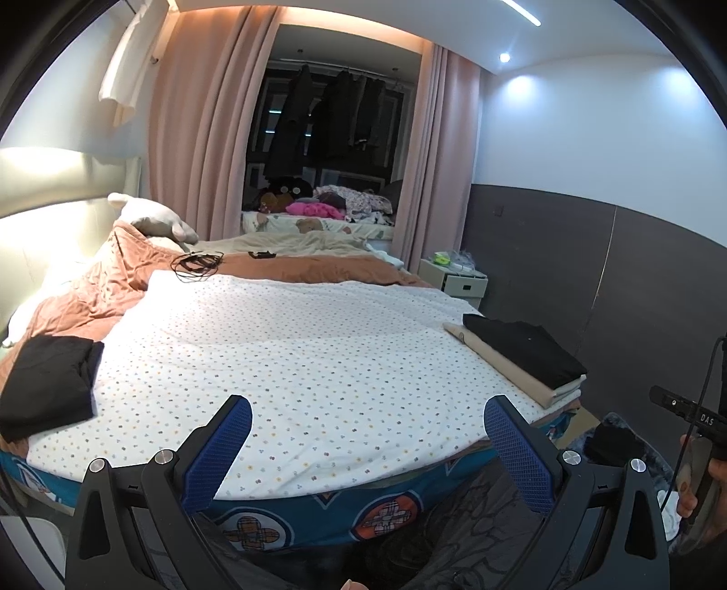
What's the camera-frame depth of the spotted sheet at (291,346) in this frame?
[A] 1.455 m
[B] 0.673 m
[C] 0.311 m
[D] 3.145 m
[B] 0.673 m
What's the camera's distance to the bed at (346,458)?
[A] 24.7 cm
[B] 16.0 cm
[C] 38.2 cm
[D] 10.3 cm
[C] 38.2 cm
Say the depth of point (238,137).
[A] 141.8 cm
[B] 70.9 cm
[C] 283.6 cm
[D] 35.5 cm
[A] 141.8 cm
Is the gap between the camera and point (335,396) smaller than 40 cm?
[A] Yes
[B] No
[B] No
